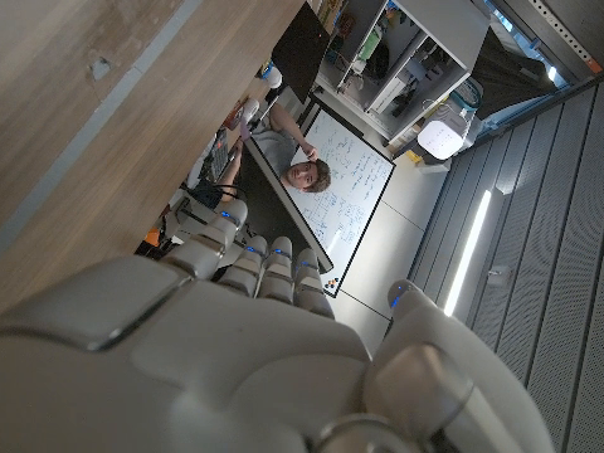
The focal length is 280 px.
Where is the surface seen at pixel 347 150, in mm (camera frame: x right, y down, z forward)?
(394, -586, 2305)

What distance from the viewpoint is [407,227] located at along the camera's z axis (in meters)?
2.590

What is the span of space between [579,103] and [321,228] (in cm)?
190.6

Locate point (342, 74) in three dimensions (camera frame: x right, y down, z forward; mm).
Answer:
(368, -1213, 2418)

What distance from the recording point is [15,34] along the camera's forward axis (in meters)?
0.162

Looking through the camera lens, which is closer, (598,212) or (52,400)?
(52,400)

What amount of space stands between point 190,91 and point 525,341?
1735mm

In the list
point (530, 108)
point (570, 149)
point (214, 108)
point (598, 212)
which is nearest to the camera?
point (214, 108)

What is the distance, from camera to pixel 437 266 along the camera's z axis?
2.215 metres

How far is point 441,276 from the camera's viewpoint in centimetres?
210.2

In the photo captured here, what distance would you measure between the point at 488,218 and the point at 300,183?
4.396 ft

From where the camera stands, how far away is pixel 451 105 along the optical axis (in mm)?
1928

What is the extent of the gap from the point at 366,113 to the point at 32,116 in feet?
8.327

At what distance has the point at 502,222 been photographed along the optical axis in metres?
1.793

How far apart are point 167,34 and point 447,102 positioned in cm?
215.1

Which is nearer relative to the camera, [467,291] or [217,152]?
[217,152]

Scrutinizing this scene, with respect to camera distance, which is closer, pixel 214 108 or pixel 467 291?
pixel 214 108

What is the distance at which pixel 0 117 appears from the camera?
0.585 feet

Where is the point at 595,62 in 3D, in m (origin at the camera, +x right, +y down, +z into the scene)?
(1.897, -0.982, 1.615)

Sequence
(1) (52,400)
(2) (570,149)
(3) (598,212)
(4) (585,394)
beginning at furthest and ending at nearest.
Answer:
1. (2) (570,149)
2. (3) (598,212)
3. (4) (585,394)
4. (1) (52,400)

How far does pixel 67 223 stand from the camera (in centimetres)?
28.4

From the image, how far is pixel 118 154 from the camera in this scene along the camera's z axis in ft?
0.976

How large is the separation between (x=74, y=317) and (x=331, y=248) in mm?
2135
